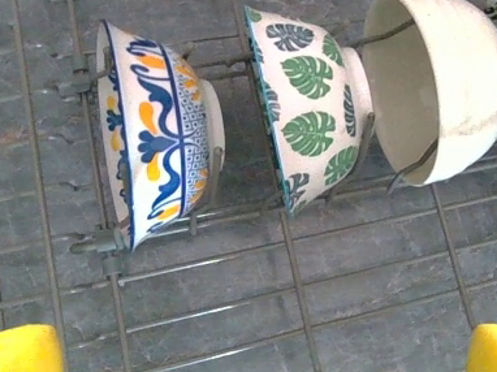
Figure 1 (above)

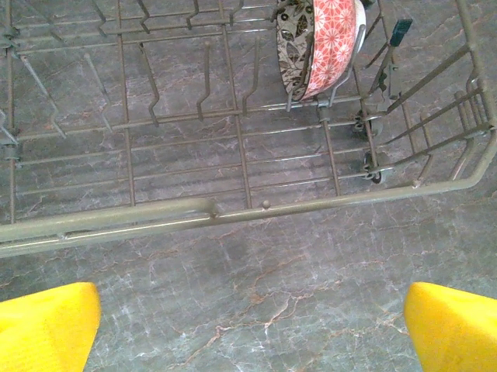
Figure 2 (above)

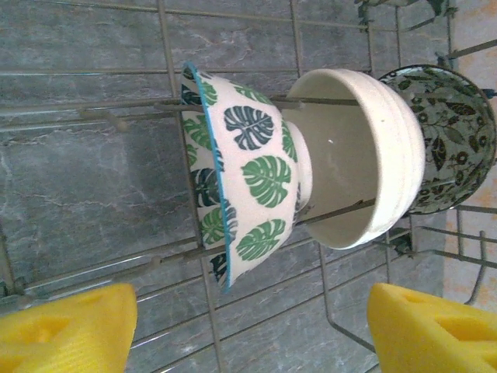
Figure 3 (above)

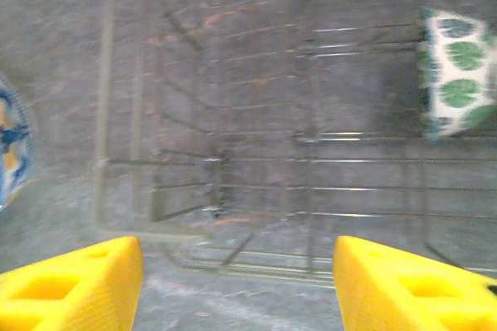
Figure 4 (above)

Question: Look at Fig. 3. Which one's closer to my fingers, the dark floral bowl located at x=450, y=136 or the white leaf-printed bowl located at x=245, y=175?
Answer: white leaf-printed bowl

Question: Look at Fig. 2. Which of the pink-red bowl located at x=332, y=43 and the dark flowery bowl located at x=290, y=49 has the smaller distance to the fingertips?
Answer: pink-red bowl

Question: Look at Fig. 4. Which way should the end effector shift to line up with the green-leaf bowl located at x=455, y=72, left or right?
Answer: right

